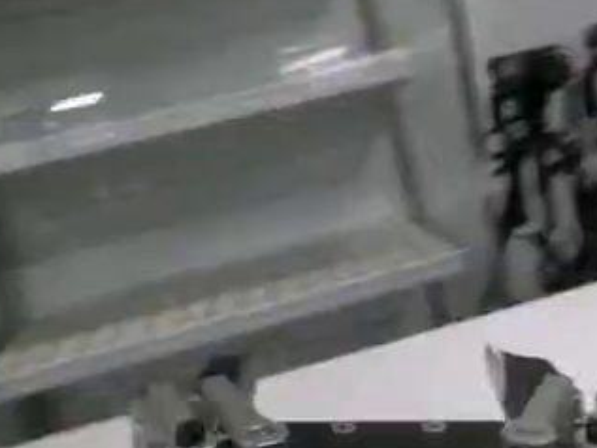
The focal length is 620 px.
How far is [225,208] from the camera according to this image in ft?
4.642

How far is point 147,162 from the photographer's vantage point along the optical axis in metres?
1.386

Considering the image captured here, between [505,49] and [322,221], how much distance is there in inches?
27.64

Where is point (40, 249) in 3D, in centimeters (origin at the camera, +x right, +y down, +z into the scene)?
(-55.9, 5.5, 139.0)

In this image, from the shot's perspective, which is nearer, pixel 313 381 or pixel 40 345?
pixel 313 381

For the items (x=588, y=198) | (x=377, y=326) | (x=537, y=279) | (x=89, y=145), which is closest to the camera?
(x=89, y=145)

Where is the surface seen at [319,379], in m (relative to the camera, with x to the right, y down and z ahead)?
(0.022, 0.154, 0.622)

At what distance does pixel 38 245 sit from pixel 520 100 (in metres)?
1.074

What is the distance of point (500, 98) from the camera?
51.49 inches

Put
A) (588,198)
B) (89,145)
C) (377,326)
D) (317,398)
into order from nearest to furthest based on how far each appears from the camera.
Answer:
(317,398) < (89,145) < (588,198) < (377,326)

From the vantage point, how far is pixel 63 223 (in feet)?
4.552

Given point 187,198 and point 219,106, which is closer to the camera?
point 219,106

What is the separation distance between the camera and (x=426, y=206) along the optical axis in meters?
1.314

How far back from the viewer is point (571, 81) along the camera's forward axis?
1.124 metres

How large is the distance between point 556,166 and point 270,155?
61.2cm

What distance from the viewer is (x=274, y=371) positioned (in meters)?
1.431

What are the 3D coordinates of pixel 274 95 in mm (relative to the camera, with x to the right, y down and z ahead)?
(-38, -210, 1015)

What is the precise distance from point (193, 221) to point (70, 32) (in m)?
0.478

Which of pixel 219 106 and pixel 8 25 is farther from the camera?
pixel 8 25

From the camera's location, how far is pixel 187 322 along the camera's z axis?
110.5 cm

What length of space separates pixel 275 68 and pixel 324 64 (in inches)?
4.40

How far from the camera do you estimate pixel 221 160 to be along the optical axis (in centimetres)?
140.1

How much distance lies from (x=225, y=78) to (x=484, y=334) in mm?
959
